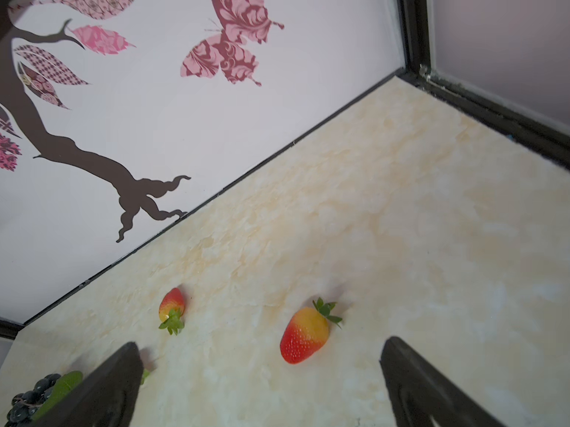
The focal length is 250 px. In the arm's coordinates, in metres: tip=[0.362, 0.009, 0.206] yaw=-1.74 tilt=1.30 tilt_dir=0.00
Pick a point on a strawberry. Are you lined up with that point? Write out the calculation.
Strawberry: pixel (305, 338)
Where the gripper would land, going straight down: (377, 418)
Offset right in the picture ≈ -0.045 m
Offset up in the picture ≈ 0.060 m
Picture right, in the arm's axes = (cos(yaw), sin(yaw)) = (cos(-1.74), sin(-1.74)) = (-0.168, -0.986)
Picture up, in the arm's axes = (-sin(yaw), cos(yaw)) = (0.986, -0.168)
Move = offset right × picture right + offset up × picture up = -0.045 × (-0.168, -0.986) + 0.060 × (0.986, -0.168) = (0.067, 0.034) m
Target = tip + move = (0.362, 0.009) + (0.067, 0.034) = (0.429, 0.043) m
Distance to move = √(0.067² + 0.034²) = 0.075 m
Lined up (within 0.02 m)? 0.075 ≥ 0.02, so no
